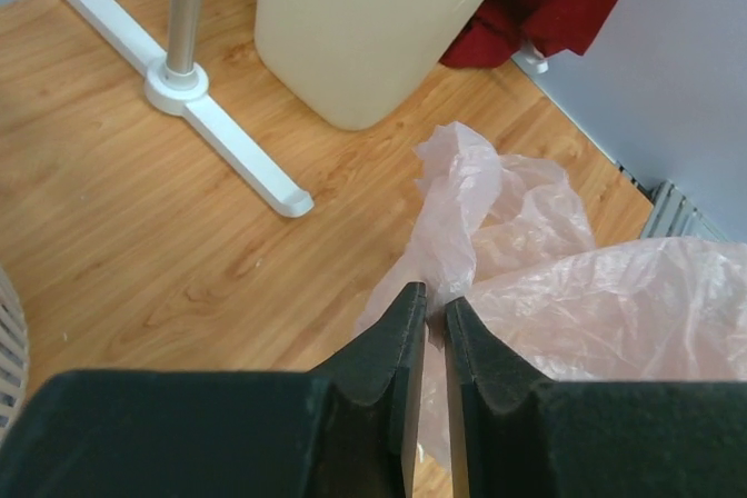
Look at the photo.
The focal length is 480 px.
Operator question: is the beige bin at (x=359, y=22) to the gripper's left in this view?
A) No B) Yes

B

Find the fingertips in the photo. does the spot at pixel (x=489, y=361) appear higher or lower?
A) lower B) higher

A

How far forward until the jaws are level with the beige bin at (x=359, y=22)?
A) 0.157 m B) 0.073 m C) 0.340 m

C

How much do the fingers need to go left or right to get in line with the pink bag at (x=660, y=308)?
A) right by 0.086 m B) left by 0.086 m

A

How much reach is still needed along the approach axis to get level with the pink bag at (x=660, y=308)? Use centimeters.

1.5 cm

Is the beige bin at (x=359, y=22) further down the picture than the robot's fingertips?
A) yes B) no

B

